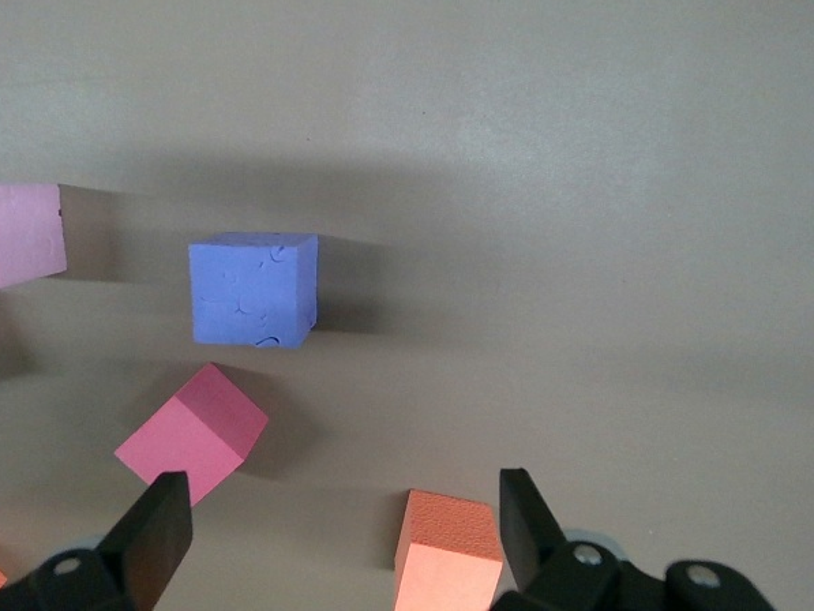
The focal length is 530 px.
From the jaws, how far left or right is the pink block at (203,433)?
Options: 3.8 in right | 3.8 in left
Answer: 3.8 in left
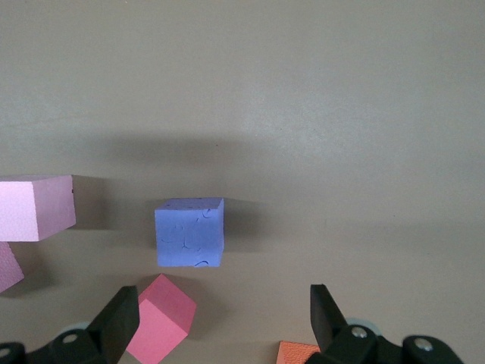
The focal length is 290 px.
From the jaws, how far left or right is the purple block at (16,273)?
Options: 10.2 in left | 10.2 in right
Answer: 10.2 in left
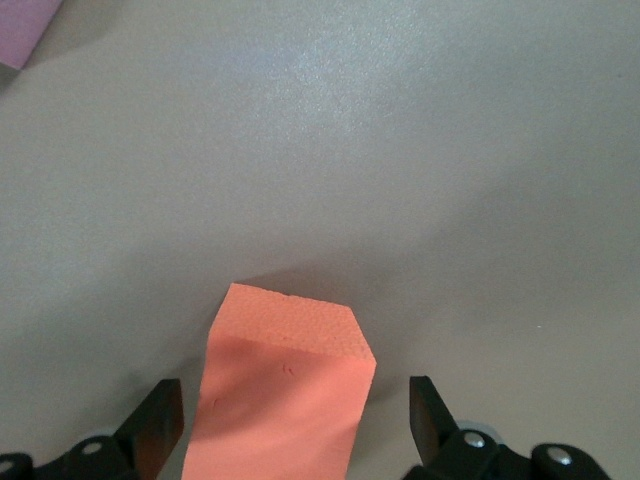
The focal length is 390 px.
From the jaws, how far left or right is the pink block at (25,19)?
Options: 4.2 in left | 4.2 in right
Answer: 4.2 in left
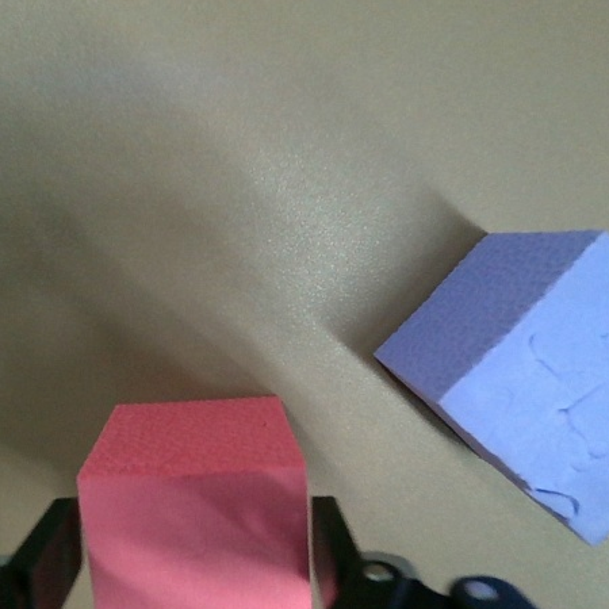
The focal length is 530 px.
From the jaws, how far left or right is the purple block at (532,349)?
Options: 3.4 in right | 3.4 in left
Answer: 3.4 in right
